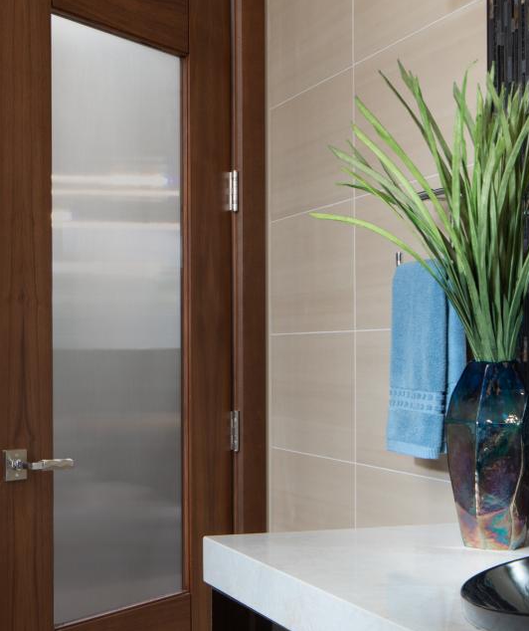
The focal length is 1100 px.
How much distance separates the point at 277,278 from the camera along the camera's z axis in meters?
2.77

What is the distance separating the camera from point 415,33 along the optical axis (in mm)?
2185

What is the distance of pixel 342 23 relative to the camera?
247 cm

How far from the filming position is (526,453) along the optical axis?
5.49ft

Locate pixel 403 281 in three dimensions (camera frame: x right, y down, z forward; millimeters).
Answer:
(248, -62, 2017)

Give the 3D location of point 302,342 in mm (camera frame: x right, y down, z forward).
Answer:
(90, 65, 2645)

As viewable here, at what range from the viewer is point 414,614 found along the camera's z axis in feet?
4.13

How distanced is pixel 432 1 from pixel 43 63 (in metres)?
0.78

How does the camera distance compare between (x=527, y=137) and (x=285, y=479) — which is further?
(x=285, y=479)

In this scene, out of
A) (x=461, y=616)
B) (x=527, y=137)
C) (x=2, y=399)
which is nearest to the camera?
(x=461, y=616)

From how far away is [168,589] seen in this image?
8.52 ft

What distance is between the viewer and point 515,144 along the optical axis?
1.69 metres

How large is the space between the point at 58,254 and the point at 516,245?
3.36 feet

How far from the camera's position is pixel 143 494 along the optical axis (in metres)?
2.55

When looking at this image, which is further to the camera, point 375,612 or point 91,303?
point 91,303

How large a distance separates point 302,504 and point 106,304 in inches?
26.6

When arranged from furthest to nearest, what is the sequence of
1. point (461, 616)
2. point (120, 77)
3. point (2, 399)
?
1. point (120, 77)
2. point (2, 399)
3. point (461, 616)

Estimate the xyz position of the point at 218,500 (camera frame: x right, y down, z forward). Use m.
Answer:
(-0.11, 0.45, 2.71)

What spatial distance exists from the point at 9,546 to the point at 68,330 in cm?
48

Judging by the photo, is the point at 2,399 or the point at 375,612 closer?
the point at 375,612

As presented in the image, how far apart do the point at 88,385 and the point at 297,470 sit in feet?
1.90

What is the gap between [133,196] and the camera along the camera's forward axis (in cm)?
254

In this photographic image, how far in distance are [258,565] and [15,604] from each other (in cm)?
77
